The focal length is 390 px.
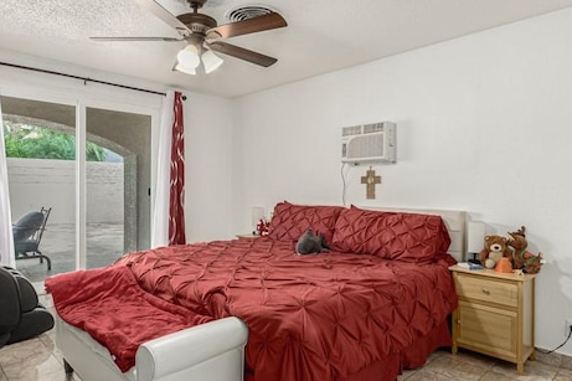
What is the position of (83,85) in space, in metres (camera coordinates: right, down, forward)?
(-2.14, -1.11, 3.91)

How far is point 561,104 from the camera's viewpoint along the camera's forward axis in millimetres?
2884

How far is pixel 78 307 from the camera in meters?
2.17

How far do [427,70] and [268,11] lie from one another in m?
1.60

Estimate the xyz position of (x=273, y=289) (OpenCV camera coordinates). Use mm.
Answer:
(-74, 537, 2118)

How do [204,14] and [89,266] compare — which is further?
[89,266]

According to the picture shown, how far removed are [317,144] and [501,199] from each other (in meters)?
1.88

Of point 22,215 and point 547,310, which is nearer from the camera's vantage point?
point 547,310

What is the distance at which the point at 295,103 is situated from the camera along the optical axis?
461 cm

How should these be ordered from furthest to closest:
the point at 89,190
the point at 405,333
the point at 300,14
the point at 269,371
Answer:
1. the point at 89,190
2. the point at 300,14
3. the point at 405,333
4. the point at 269,371

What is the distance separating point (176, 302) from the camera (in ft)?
7.16

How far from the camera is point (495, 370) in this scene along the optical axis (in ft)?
8.98

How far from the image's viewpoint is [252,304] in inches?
73.4

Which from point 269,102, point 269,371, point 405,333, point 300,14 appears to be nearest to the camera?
point 269,371

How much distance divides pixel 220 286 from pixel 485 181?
2.27m

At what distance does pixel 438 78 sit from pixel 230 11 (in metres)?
1.87

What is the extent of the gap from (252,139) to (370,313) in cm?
338

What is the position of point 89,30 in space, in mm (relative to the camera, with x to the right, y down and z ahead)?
(-1548, -1263, 2928)

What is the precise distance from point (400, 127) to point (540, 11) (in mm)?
1259

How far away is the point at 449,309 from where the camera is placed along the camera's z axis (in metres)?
2.84

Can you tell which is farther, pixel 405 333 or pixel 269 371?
pixel 405 333

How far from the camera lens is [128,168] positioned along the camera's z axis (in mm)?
4481

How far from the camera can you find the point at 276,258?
9.94 ft
